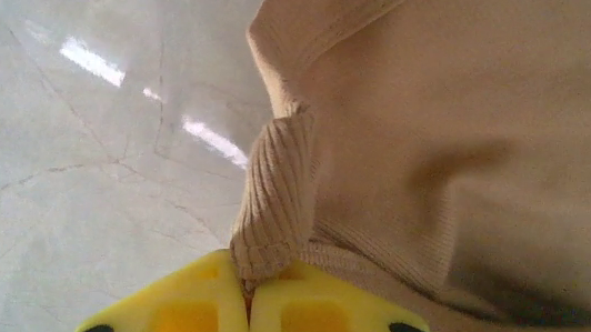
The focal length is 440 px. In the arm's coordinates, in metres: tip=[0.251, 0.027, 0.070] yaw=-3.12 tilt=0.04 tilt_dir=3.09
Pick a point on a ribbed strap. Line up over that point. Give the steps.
Ribbed strap: at (274, 178)
Spot straight below the gripper: (240, 143)
Offset right in the image ≈ 0.004 m
Offset up in the image ≈ 0.023 m (measured parallel to the ground, though from here the point appears below the landing spot)
Image right, in the arm's axes = (cos(yaw), sin(yaw)) = (cos(-3.12), sin(-3.12)) = (-1.000, -0.022)
Image up, in the arm's axes = (-sin(yaw), cos(yaw)) = (0.022, -1.000)
Move = offset right · image right + offset up · image up = 0.004 · (-1.000, -0.022) + 0.023 · (0.022, -1.000) = (-0.003, -0.023) m
New position = tip + move = (0.251, 0.027) + (-0.003, -0.023) = (0.248, 0.004) m
Length of the move = √((-0.003)² + (-0.023)²) = 0.023 m
Lined up before moving (within 0.02 m)? 0.023 ≥ 0.02, so no
